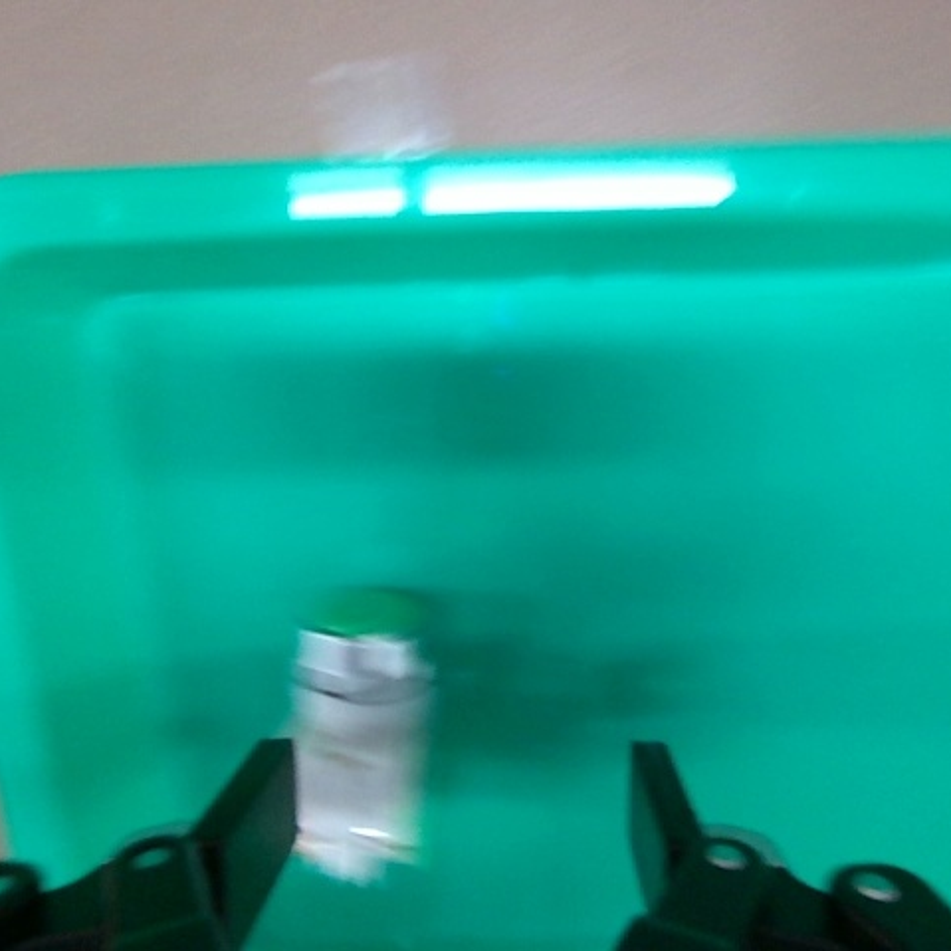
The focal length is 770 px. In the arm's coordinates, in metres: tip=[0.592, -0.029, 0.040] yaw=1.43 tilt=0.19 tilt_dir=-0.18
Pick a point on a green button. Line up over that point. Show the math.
Green button: pixel (361, 743)
Spot straight below the gripper: (474, 664)
Gap right in the image ≈ -0.027 m
Gap up in the image ≈ -0.009 m
Image right, in the arm's axes = (cos(yaw), sin(yaw)) = (cos(1.43), sin(1.43)) = (0.140, 0.990)
Image up, in the arm's axes = (-sin(yaw), cos(yaw)) = (-0.990, 0.140)
Move = gap right · image right + gap up · image up = -0.027 · (0.140, 0.990) + (-0.009) · (-0.990, 0.140) = (0.005, -0.028) m
New position = tip + move = (0.592, -0.029) + (0.005, -0.028) = (0.597, -0.057) m
Length of the move = √(0.005² + (-0.028)²) = 0.028 m
Lined up before moving (within 0.02 m)? 0.028 ≥ 0.02, so no
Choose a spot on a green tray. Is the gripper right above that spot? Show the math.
Green tray: pixel (666, 216)
Spot straight below the gripper: (474, 664)
Gap right in the image ≈ 0.043 m
Gap up in the image ≈ 0.113 m
Image right, in the arm's axes = (cos(yaw), sin(yaw)) = (cos(1.43), sin(1.43)) = (0.140, 0.990)
Image up, in the arm's axes = (-sin(yaw), cos(yaw)) = (-0.990, 0.140)
Move = gap right · image right + gap up · image up = 0.043 · (0.140, 0.990) + 0.113 · (-0.990, 0.140) = (-0.106, 0.058) m
New position = tip + move = (0.592, -0.029) + (-0.106, 0.058) = (0.486, 0.029) m
Length of the move = √((-0.106)² + 0.058²) = 0.121 m
Lined up (within 0.02 m)? 0.121 ≥ 0.02, so no
